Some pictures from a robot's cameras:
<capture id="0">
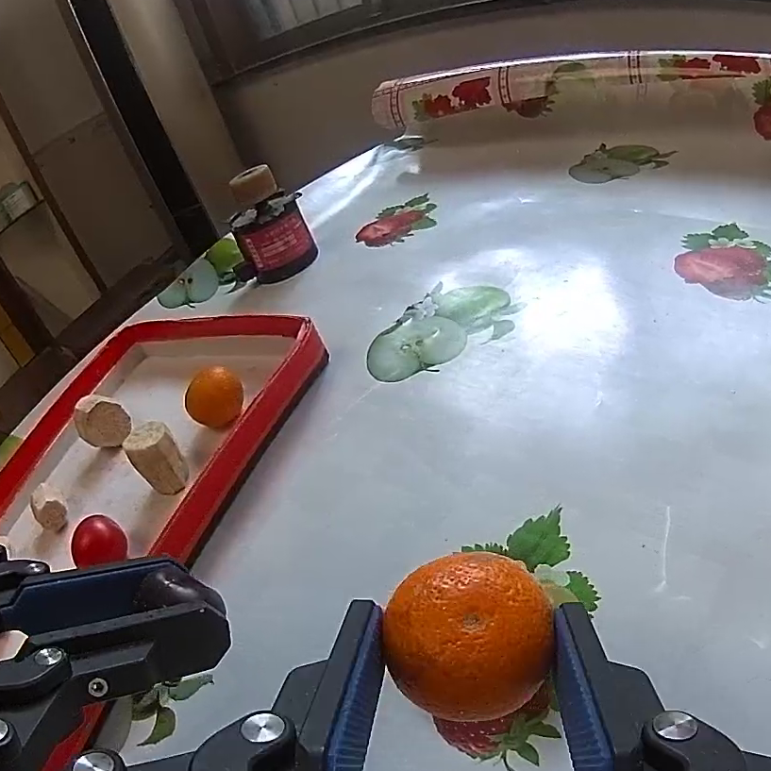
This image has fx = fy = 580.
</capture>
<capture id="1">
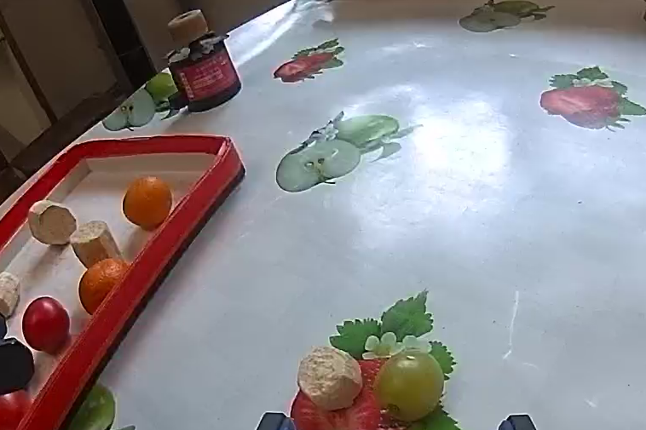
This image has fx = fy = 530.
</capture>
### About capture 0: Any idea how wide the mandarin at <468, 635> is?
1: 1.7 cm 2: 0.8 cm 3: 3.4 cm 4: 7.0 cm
3

